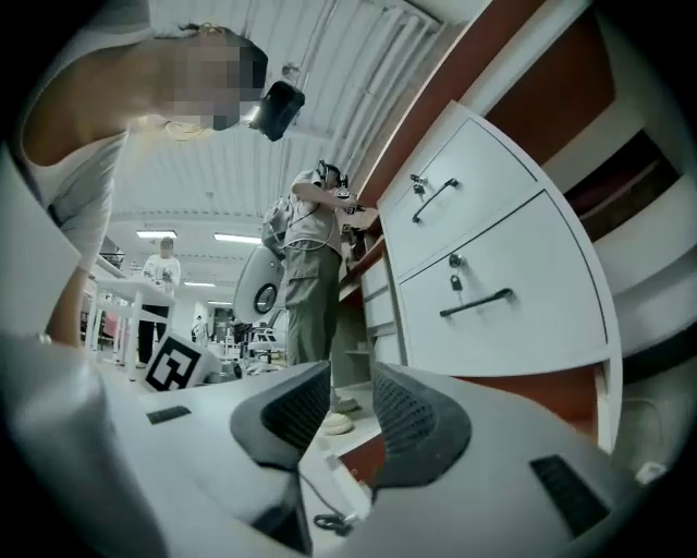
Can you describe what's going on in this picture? A gripper with dark ridged jaws faces a white two-drawer unit in a bright indoor space, with a person leaning in on the left and others standing further back.
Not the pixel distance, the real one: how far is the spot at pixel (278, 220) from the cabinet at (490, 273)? 0.92m.
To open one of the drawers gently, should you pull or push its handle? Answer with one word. Pull
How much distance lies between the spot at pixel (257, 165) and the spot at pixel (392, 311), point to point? 2.88m.
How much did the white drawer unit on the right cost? The photo gives no way to tell what it cost.
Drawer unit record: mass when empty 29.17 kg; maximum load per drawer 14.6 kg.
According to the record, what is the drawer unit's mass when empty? 29.17 kg
